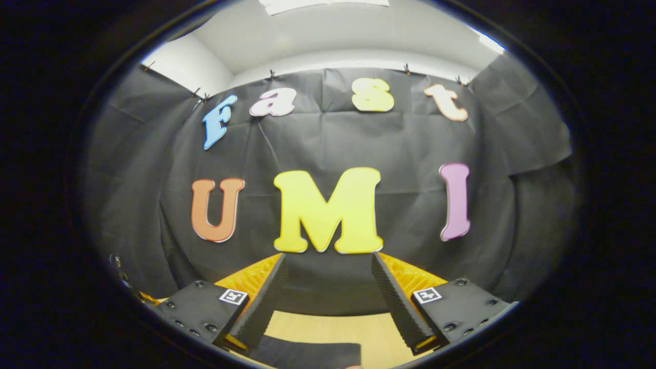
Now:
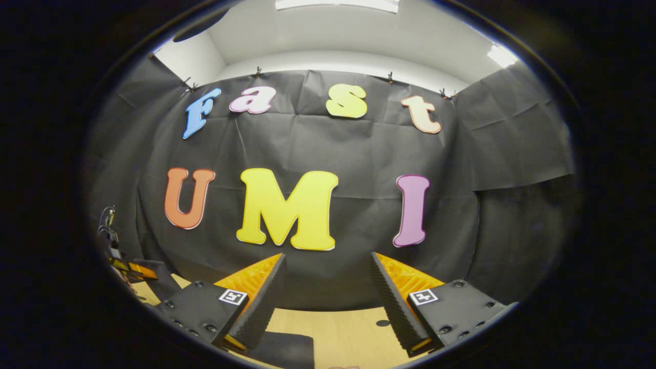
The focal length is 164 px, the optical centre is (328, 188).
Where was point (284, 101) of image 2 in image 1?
[307, 100]
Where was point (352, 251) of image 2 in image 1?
[401, 250]
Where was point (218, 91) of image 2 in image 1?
[234, 98]
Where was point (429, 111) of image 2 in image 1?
[453, 99]
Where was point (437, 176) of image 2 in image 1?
[474, 162]
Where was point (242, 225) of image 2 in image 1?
[280, 233]
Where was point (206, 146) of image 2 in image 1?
[231, 154]
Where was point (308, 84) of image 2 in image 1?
[329, 82]
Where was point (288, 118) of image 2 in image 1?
[315, 117]
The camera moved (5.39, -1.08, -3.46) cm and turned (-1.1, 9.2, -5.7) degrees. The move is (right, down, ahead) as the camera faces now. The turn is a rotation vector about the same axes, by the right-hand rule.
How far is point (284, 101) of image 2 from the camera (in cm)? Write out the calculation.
In image 1: (307, 100)
Lens distortion: too large to triangulate
Estimated depth ≈ 63.3 cm
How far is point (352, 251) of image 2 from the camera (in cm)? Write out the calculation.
In image 1: (401, 250)
Lens distortion: too large to triangulate
Estimated depth ≈ 54.4 cm
